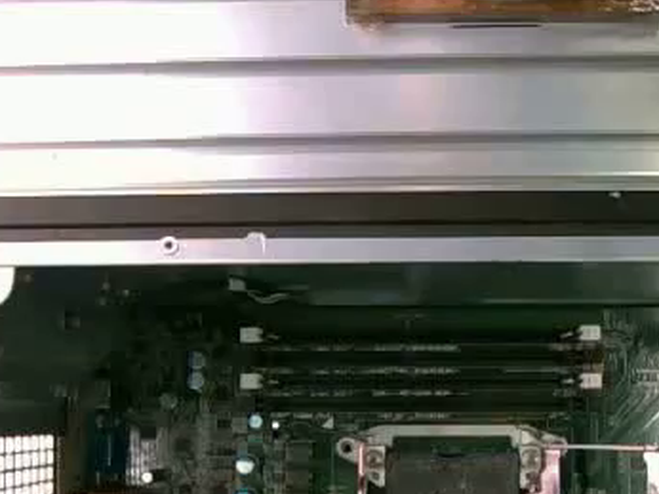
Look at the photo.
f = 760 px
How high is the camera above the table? It's 35.8 centimetres up.
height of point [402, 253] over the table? It's 16.6 centimetres up.
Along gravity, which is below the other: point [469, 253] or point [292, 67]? It's point [292, 67].
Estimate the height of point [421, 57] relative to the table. It's 0.0 centimetres up.
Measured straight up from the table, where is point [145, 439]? It's 1.7 centimetres up.
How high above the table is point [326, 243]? It's 16.6 centimetres up.
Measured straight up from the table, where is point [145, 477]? It's 2.6 centimetres up.
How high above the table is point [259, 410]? It's 2.3 centimetres up.
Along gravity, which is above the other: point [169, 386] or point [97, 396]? Point [97, 396] is higher.
